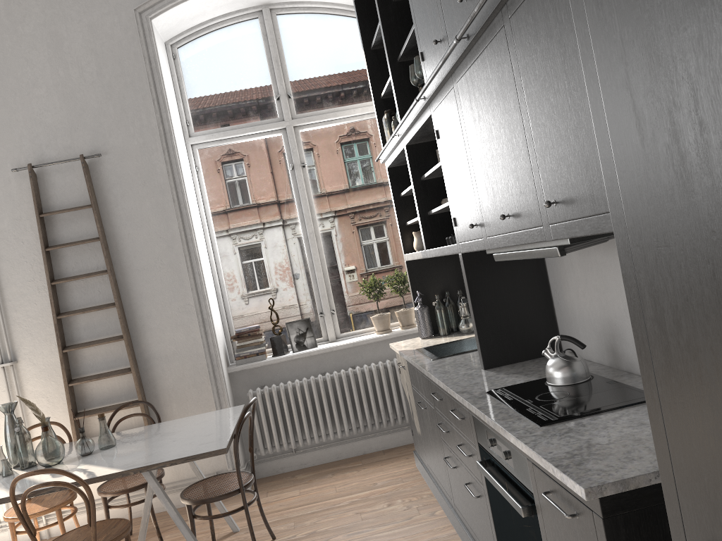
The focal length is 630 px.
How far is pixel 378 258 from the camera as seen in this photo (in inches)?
217

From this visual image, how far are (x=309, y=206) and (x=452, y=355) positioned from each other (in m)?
2.32

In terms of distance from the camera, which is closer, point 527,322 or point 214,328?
point 527,322

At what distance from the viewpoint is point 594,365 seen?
8.80 feet

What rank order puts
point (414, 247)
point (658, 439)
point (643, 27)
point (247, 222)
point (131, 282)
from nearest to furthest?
point (643, 27), point (658, 439), point (414, 247), point (131, 282), point (247, 222)

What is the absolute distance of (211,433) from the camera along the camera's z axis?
11.9 feet

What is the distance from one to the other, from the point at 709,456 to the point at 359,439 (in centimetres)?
441

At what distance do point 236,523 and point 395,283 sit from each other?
227 cm

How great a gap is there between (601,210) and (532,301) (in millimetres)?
1515

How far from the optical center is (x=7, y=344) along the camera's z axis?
4.68m

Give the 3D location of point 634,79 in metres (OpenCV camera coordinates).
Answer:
(0.44, -0.31, 1.00)

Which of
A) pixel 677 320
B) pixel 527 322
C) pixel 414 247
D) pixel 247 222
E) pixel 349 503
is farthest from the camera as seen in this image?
pixel 247 222

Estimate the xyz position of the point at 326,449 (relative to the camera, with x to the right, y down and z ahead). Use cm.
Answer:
(-29, 145, 521)

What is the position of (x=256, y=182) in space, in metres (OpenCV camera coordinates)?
(-0.91, -0.81, 5.40)

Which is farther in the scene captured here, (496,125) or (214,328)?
(214,328)

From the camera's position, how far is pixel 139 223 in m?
4.81

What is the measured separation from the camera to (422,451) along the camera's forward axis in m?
4.30

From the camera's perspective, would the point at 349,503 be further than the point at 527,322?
Yes

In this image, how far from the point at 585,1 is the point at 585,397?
4.88 ft

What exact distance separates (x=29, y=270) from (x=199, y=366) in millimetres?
1464

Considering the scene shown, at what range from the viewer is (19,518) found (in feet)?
10.1

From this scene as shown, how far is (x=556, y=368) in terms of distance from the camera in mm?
2442

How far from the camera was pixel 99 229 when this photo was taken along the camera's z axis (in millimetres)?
4687
